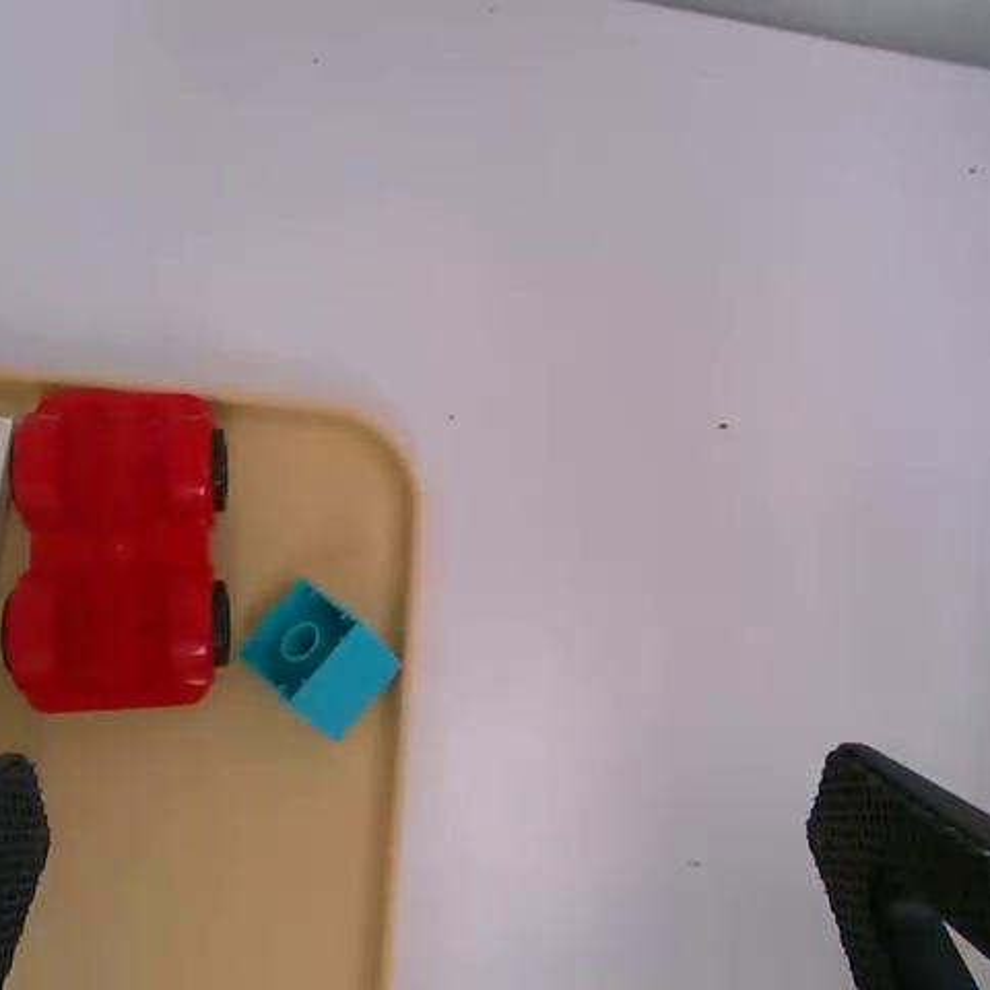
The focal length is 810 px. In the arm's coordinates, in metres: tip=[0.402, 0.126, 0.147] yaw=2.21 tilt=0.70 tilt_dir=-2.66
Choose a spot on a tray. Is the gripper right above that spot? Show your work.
Tray: pixel (388, 817)
Where the gripper would land: (360, 732)
Gap right in the picture ≈ 0.009 m
Gap up in the picture ≈ -0.027 m
Picture right, in the arm's axes = (cos(yaw), sin(yaw)) = (cos(2.21), sin(2.21)) = (-0.597, 0.803)
Picture up, in the arm's axes = (-sin(yaw), cos(yaw)) = (-0.803, -0.597)
Move = gap right * picture right + gap up * picture up = 0.009 * (-0.597, 0.803) + (-0.027) * (-0.803, -0.597) = (0.016, 0.023) m
New position = tip + move = (0.402, 0.126) + (0.016, 0.023) = (0.418, 0.149) m
Length of the move = sqrt(0.016^2 + 0.023^2) = 0.028 m
Lined up (within 0.02 m)? 0.028 >= 0.02, so no
